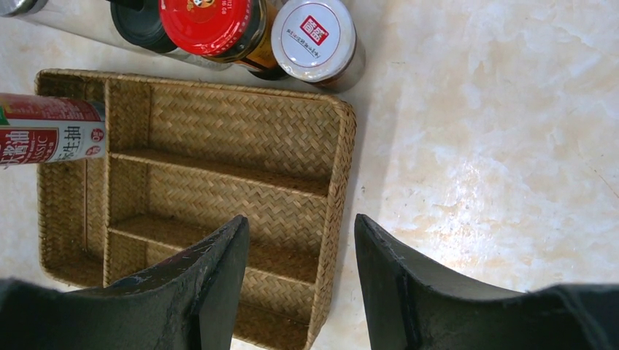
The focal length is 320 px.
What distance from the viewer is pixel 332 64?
22.6 centimetres

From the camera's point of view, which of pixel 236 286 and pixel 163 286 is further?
pixel 236 286

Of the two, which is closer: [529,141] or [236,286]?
[236,286]

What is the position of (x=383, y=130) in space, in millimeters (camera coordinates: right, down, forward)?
(74, -46, 315)

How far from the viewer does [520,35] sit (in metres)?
0.272

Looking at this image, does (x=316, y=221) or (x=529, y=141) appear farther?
(x=316, y=221)

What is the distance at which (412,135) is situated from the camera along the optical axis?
0.308m

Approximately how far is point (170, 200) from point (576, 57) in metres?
0.440

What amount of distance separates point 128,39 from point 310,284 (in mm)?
260

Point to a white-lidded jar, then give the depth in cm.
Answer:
[312, 29], 22.4 cm

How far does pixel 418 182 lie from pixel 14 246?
0.604m

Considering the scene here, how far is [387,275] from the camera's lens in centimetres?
9.0

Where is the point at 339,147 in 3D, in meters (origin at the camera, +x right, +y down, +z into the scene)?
(0.024, -0.025, 0.265)

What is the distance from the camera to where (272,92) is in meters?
0.275

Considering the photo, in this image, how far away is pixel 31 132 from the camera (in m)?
0.275

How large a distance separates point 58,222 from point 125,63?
220 millimetres

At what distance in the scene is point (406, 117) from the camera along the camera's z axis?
30.7cm

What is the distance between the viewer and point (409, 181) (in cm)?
31.5
